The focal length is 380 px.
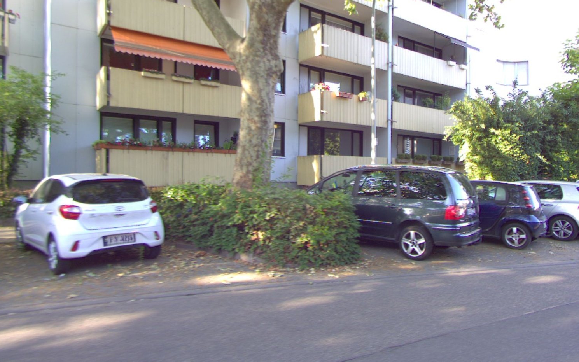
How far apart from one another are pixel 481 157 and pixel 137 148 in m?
14.1

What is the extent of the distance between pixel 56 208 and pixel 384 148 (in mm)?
15621

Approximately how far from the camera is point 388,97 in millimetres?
19146

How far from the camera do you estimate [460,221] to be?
23.3 feet

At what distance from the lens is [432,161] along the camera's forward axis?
20.8 meters

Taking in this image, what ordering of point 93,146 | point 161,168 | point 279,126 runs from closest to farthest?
point 93,146, point 161,168, point 279,126

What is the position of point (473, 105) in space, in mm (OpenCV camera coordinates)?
(8101, -3222, 16638)

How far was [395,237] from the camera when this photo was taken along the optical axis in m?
7.68

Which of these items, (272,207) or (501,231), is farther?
(501,231)

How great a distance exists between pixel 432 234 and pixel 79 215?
5.98m

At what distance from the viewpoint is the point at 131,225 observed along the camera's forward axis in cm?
638

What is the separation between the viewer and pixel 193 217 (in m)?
7.88

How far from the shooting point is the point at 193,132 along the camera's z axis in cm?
1735

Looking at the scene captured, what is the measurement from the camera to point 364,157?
20272mm

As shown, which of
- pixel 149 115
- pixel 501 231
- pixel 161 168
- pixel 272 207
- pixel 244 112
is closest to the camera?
pixel 272 207

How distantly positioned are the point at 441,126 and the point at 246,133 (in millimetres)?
16780

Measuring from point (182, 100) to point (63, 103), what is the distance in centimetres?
422

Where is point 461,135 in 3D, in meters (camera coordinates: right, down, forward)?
(7.87, -1.98, 17.30)

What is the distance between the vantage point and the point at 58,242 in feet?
18.9

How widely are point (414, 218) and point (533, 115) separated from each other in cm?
1298

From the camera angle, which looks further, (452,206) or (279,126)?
(279,126)

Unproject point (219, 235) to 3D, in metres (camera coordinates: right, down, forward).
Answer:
(-1.35, 1.02, 7.47)
